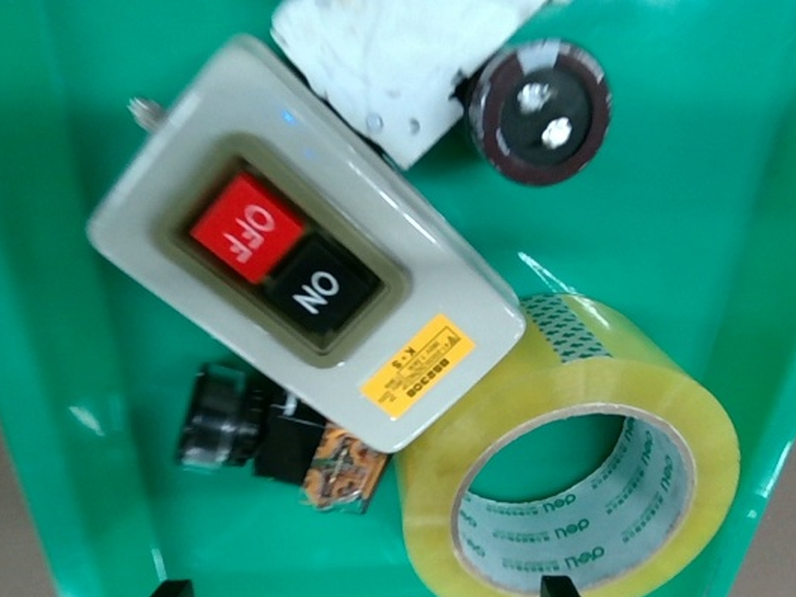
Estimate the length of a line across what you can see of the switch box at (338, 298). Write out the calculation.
True span: about 9.6 cm
Edges: (159, 127), (450, 405)
Apparent span = sqrt((450 - 159)^2 + (405 - 127)^2) = 402 px
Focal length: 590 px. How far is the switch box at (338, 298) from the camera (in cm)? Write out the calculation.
Depth = focal length * true span / apparent span = 590 * 9.6 / 402 = 14.1 cm
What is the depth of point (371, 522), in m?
0.242
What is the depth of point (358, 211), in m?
0.135
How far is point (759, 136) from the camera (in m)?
0.184
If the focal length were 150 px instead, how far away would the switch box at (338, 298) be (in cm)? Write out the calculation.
Depth = focal length * true span / apparent span = 150 * 9.6 / 402 = 3.6 cm
